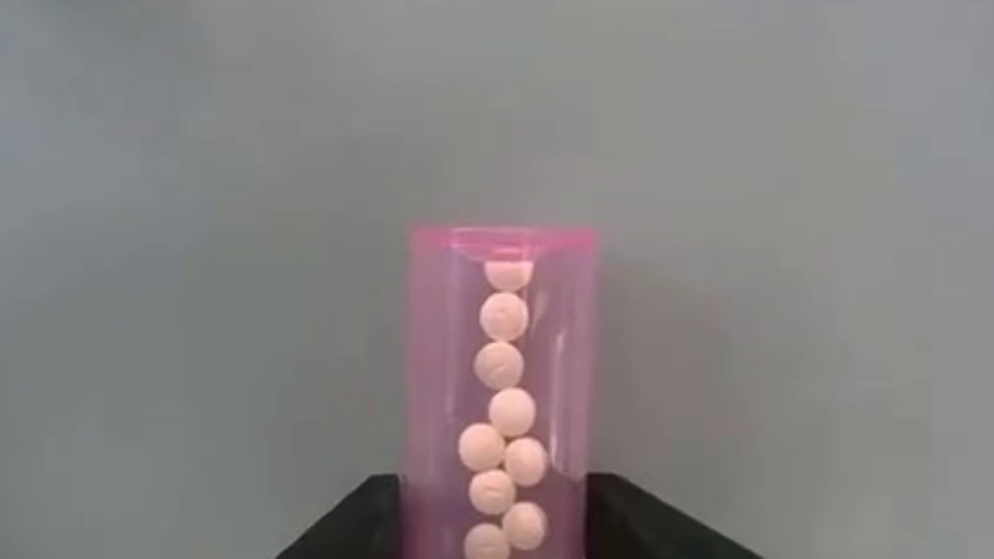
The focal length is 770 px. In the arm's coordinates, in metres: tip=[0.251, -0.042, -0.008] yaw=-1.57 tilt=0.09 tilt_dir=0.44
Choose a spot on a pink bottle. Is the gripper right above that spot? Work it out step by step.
Pink bottle: at (497, 438)
Going straight down, the gripper lands at: (512, 519)
Offset right in the picture ≈ -0.003 m
Offset up in the picture ≈ 0.016 m
Picture right, in the arm's axes = (cos(yaw), sin(yaw)) = (cos(-1.57), sin(-1.57)) = (0.001, -1.000)
Picture up, in the arm's axes = (-sin(yaw), cos(yaw)) = (1.000, 0.001)
Move = offset right × picture right + offset up × picture up = -0.003 × (0.001, -1.000) + 0.016 × (1.000, 0.001) = (0.016, 0.003) m
Goal = tip + move = (0.251, -0.042) + (0.016, 0.003) = (0.267, -0.039) m
Length of the move = √(0.016² + 0.003²) = 0.016 m
Lined up (within 0.02 m)? 0.016 < 0.02, so yes
